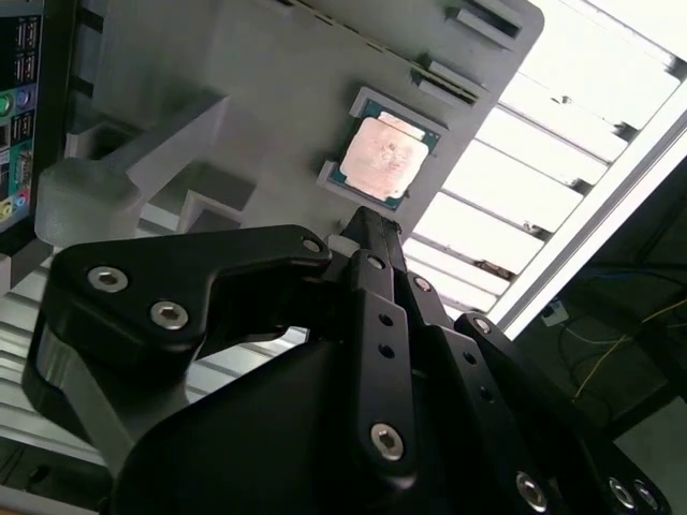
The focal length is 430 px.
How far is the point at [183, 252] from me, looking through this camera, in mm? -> Close to 87 mm.
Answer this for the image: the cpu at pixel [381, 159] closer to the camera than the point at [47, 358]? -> No.
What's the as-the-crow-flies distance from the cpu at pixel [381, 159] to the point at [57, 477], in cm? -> roughly 260.1 cm
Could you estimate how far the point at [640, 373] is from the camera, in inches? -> Looks like 57.9 in.
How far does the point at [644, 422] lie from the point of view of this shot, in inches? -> It's about 62.1 in away.
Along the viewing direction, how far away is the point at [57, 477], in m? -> Depth: 2.083 m.
